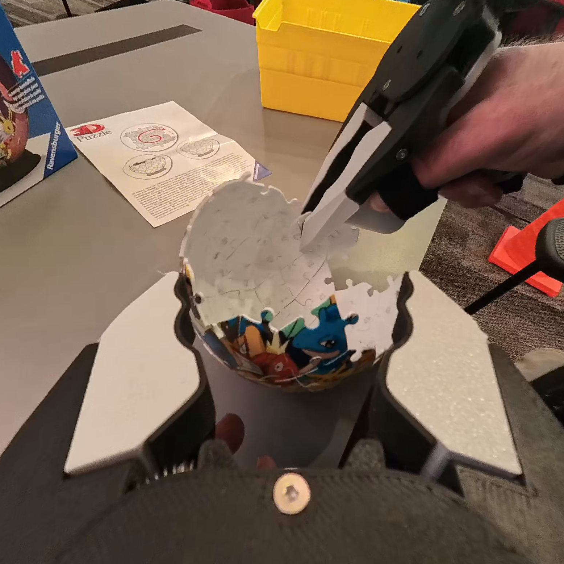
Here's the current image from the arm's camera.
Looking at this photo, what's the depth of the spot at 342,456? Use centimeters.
18.0 cm
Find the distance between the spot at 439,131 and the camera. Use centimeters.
14.3 cm
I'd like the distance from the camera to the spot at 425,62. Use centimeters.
14.0 cm
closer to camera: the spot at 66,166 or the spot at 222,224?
the spot at 222,224
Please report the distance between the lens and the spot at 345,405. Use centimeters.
19.5 cm
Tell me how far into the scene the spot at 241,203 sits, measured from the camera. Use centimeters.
19.6 cm
